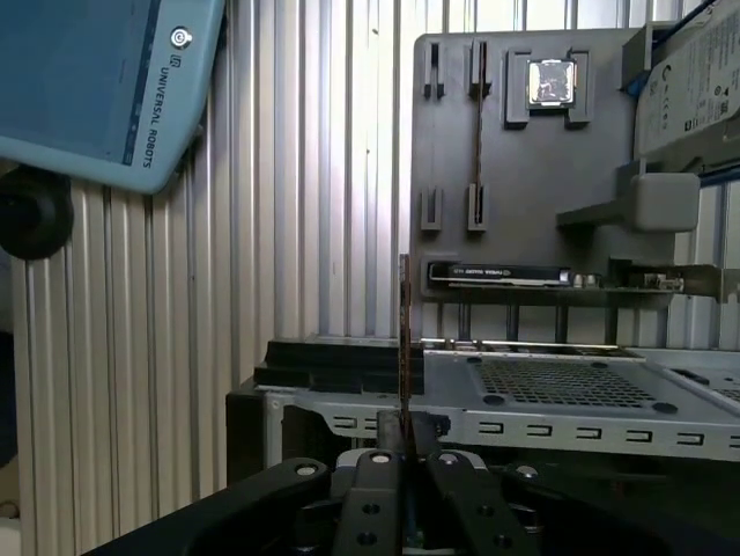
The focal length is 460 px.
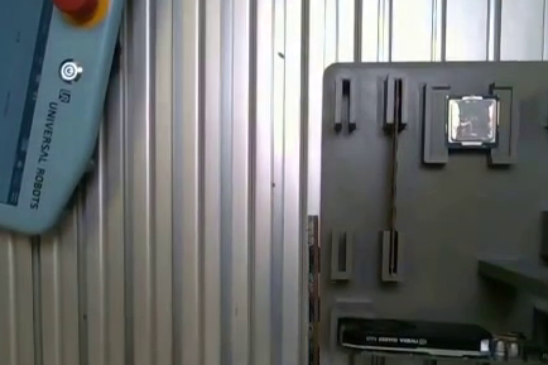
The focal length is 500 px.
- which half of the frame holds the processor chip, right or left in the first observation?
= right
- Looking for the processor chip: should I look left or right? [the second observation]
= right
